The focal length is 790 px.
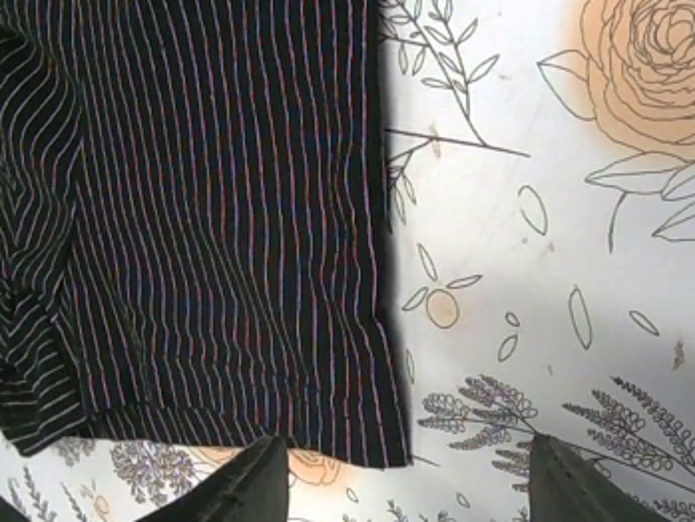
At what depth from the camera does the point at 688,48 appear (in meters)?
0.14

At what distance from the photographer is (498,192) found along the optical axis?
0.553 ft

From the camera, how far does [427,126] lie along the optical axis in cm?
17.8

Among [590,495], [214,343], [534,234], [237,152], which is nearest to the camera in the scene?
[590,495]

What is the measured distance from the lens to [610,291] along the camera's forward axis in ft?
0.51

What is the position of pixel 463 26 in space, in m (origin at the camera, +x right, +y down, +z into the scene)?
(0.024, -0.048, 0.168)

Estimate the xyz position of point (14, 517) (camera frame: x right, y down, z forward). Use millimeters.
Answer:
(-152, 117, 358)

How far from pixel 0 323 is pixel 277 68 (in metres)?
0.17

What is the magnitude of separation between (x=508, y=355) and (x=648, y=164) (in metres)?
0.05

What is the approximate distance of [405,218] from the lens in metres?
0.19

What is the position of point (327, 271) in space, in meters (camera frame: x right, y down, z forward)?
(-0.005, 0.003, 0.198)

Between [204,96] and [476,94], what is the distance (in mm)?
80

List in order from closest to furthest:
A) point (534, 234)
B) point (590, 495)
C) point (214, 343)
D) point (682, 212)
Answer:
1. point (590, 495)
2. point (682, 212)
3. point (534, 234)
4. point (214, 343)

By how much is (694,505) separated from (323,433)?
95mm

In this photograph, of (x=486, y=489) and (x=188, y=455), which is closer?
(x=486, y=489)

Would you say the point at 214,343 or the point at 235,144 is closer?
the point at 235,144

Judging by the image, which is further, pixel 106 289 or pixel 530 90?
pixel 106 289

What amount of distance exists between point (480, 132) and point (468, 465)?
0.08m

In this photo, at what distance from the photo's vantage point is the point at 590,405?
0.530ft

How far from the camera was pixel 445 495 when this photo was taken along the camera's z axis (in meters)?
0.19

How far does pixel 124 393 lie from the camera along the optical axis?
26.1cm

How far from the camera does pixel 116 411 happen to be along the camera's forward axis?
0.27m
